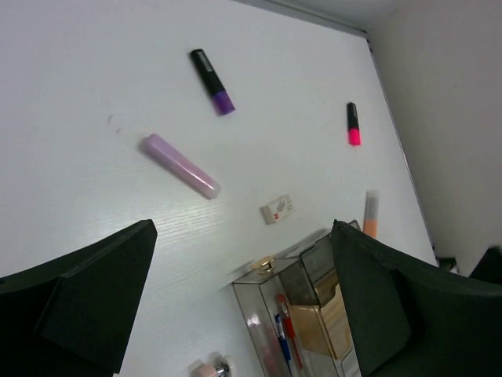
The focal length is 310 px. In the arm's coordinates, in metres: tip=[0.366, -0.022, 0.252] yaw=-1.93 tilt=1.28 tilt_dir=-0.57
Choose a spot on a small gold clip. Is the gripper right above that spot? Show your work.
Small gold clip: at (266, 263)
Where the gripper would land: (116, 267)
Offset right in the picture ≈ 0.182 m
Offset up in the picture ≈ 0.012 m
Picture right, in the arm's axes = (cos(yaw), sin(yaw)) = (cos(-1.93), sin(-1.93)) = (-0.352, -0.936)
Picture up, in the arm's axes = (-sin(yaw), cos(yaw)) = (0.936, -0.352)
Move = offset right × picture right + offset up × picture up = 0.182 × (-0.352, -0.936) + 0.012 × (0.936, -0.352) = (-0.053, -0.175) m
Target = tip + move = (0.366, -0.022) + (-0.053, -0.175) = (0.313, -0.197) m
Distance to move = √((-0.053)² + (-0.175)²) = 0.183 m
Lined up (within 0.02 m)? 0.183 ≥ 0.02, so no
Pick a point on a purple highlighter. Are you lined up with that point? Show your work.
Purple highlighter: at (212, 81)
Where the gripper would land: (116, 267)
Offset right in the picture ≈ 0.095 m
Offset up in the picture ≈ 0.276 m
Picture right, in the arm's axes = (cos(yaw), sin(yaw)) = (cos(-1.93), sin(-1.93)) = (-0.352, -0.936)
Picture up, in the arm's axes = (-sin(yaw), cos(yaw)) = (0.936, -0.352)
Move = offset right × picture right + offset up × picture up = 0.095 × (-0.352, -0.936) + 0.276 × (0.936, -0.352) = (0.225, -0.186) m
Target = tip + move = (0.366, -0.022) + (0.225, -0.186) = (0.591, -0.208) m
Distance to move = √(0.225² + (-0.186)²) = 0.292 m
Lined up (within 0.02 m)? 0.292 ≥ 0.02, so no
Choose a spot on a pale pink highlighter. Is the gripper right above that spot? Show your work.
Pale pink highlighter: at (179, 165)
Where the gripper would land: (116, 267)
Offset right in the picture ≈ 0.056 m
Offset up in the picture ≈ 0.130 m
Picture right, in the arm's axes = (cos(yaw), sin(yaw)) = (cos(-1.93), sin(-1.93)) = (-0.352, -0.936)
Picture up, in the arm's axes = (-sin(yaw), cos(yaw)) = (0.936, -0.352)
Move = offset right × picture right + offset up × picture up = 0.056 × (-0.352, -0.936) + 0.130 × (0.936, -0.352) = (0.102, -0.098) m
Target = tip + move = (0.366, -0.022) + (0.102, -0.098) = (0.468, -0.120) m
Distance to move = √(0.102² + (-0.098)²) = 0.141 m
Lined up (within 0.02 m)? 0.141 ≥ 0.02, so no
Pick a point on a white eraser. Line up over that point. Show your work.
White eraser: at (276, 209)
Where the gripper would land: (116, 267)
Offset right in the picture ≈ 0.222 m
Offset up in the picture ≈ 0.099 m
Picture right, in the arm's axes = (cos(yaw), sin(yaw)) = (cos(-1.93), sin(-1.93)) = (-0.352, -0.936)
Picture up, in the arm's axes = (-sin(yaw), cos(yaw)) = (0.936, -0.352)
Move = offset right × picture right + offset up × picture up = 0.222 × (-0.352, -0.936) + 0.099 × (0.936, -0.352) = (0.015, -0.243) m
Target = tip + move = (0.366, -0.022) + (0.015, -0.243) = (0.381, -0.265) m
Distance to move = √(0.015² + (-0.243)²) = 0.243 m
Lined up already (within 0.02 m)? 0.243 ≥ 0.02, so no
